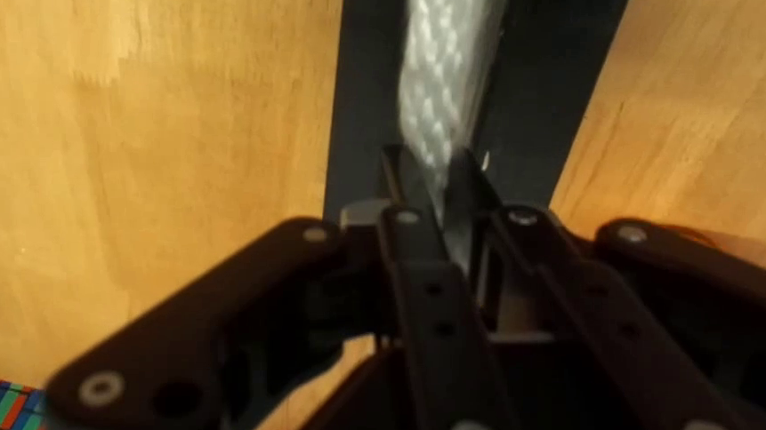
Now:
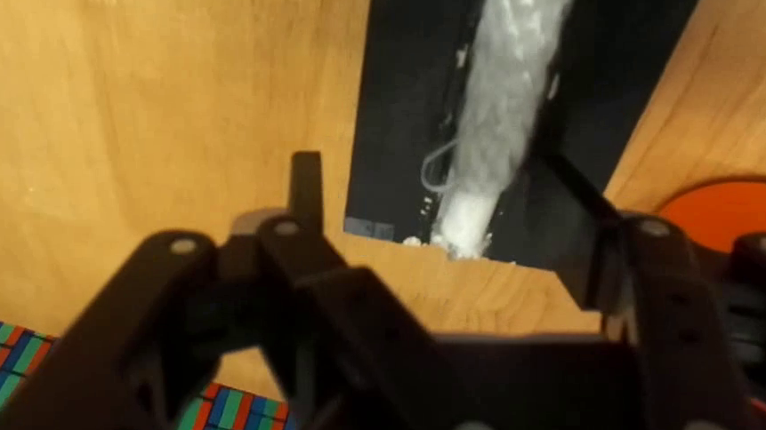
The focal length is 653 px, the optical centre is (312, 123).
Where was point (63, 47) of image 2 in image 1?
[59, 122]
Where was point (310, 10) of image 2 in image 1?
[282, 90]
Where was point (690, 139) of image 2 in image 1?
[610, 195]
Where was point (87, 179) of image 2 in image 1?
[77, 238]
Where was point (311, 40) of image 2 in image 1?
[284, 115]
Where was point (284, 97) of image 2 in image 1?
[260, 164]
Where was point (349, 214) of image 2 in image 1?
hidden
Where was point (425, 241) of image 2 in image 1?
hidden
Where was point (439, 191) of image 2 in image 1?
hidden
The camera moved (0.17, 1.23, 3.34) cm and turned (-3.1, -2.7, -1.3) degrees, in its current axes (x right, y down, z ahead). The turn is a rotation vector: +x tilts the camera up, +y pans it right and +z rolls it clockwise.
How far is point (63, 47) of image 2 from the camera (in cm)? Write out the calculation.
Match in image 1: (59, 122)
Lens distortion: small
Without the rotation = (59, 122) rotated by (3.1, 2.7, 1.3) degrees = (94, 82)
Disparity in y = 82 − 47 = 35 px
Pixels from centre = 82 − 123 = -41 px
Depth = (focal length × move down − pixels from centre × move ahead) ÷ disparity = (653 × 1.23 − (-41) × 3.34) ÷ 35 = (803.19 − (-136.94)) ÷ 35 = 940.13 ÷ 35 = 26.9 cm
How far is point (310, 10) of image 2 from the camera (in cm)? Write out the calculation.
Match in image 1: (282, 90)
Lens distortion: small
Without the rotation = (282, 90) rotated by (3.1, 2.7, 1.3) degrees = (314, 54)
Disparity in y = 54 − 10 = 44 px
Pixels from centre = 54 − 123 = -69 px
Depth = (focal length × move down − pixels from centre × move ahead) ÷ disparity = (653 × 1.23 − (-69) × 3.34) ÷ 44 = (803.19 − (-230.46)) ÷ 44 = 1033.65 ÷ 44 = 23.5 cm
